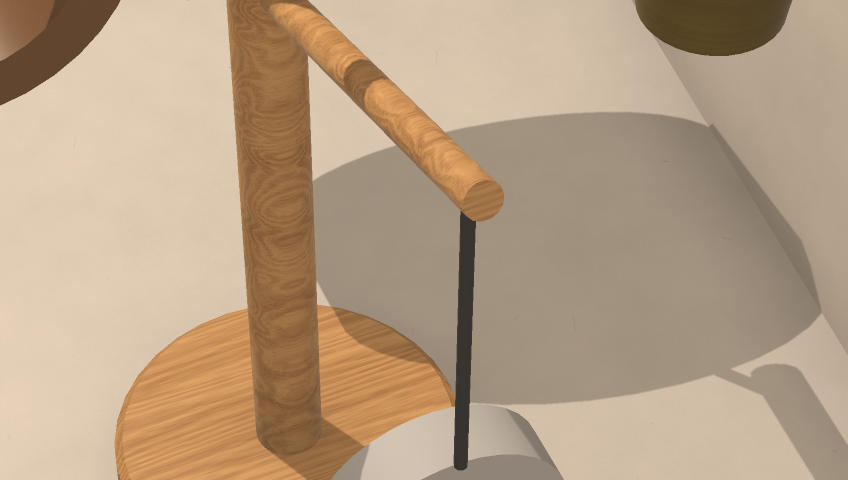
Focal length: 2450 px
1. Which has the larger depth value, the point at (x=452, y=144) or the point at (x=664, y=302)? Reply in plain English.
The point at (x=664, y=302) is the more distant one.
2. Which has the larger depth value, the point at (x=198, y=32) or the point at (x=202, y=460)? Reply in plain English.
The point at (x=198, y=32) is the more distant one.
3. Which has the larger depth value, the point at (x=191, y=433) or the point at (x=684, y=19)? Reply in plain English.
The point at (x=191, y=433) is the more distant one.
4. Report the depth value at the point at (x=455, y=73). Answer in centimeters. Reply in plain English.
It's about 99.5 centimetres away.
